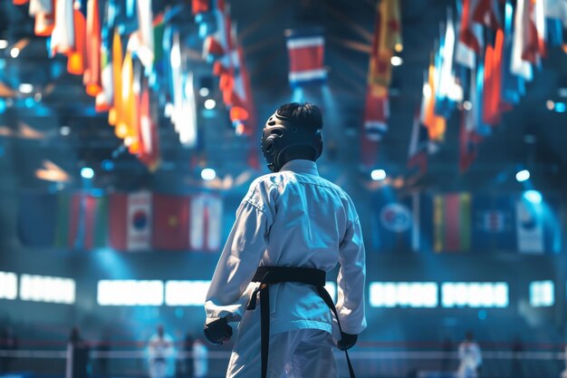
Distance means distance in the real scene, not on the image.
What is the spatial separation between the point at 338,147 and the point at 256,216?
75.8 feet

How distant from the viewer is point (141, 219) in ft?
77.2

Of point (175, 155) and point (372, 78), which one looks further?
point (175, 155)

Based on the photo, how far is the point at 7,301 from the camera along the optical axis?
84.4 ft

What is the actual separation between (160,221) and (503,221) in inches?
377

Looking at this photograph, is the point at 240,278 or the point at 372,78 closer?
the point at 240,278

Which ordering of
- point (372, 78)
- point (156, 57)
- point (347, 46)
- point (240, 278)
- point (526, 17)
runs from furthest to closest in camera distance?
1. point (347, 46)
2. point (372, 78)
3. point (156, 57)
4. point (526, 17)
5. point (240, 278)

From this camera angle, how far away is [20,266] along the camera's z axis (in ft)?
86.7

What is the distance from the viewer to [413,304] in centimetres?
2839

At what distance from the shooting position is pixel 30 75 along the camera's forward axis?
20.2m

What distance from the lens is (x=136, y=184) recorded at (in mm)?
28156

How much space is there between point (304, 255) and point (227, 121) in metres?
20.3

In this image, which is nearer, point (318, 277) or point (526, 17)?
point (318, 277)

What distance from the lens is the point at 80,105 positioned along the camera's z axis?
23156mm

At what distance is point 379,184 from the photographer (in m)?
26.6

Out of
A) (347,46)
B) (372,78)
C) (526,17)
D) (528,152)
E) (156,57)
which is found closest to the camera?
(526,17)

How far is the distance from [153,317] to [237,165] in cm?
582

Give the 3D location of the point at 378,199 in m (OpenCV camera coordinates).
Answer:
(2.68, 0.31, 23.64)

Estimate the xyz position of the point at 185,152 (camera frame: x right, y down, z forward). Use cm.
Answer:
(-324, -119, 2755)

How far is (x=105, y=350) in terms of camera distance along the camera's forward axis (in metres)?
23.8

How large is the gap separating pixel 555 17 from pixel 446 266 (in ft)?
62.8

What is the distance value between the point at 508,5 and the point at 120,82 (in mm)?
6380

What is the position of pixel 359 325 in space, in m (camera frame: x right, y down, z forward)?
(0.37, 0.66, 4.06)
